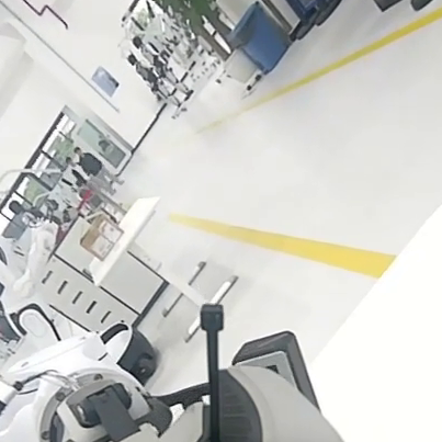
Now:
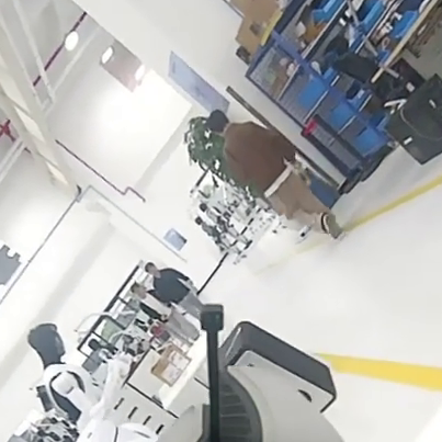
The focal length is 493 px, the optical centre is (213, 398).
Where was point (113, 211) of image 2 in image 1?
[28, 37]
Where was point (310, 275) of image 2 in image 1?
[255, 140]
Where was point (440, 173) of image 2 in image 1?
[400, 25]
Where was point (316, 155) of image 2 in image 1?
out of view
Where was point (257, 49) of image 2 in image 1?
out of view
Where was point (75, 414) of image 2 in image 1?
out of view
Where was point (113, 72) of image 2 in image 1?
out of view
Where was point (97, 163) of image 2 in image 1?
out of view
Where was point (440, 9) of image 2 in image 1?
out of view
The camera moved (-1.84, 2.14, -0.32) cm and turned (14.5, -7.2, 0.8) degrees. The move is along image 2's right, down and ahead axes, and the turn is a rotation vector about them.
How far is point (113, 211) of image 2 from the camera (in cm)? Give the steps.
Same point in image 1: (28, 37)
Lens distortion: small
Without the rotation = (28, 37) rotated by (-14.5, 7.2, -0.8) degrees = (111, 212)
Disparity in x = 111 - 113 = -2 px, too small to triangulate
Estimated depth ≈ 671.1 cm
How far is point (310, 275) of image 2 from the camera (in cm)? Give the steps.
Same point in image 1: (255, 140)
Lens distortion: small
Without the rotation = (255, 140) rotated by (-14.5, 7.2, -0.8) degrees = (309, 279)
Disparity in y = 279 - 275 = 4 px, too small to triangulate
Estimated depth ≈ 432.0 cm
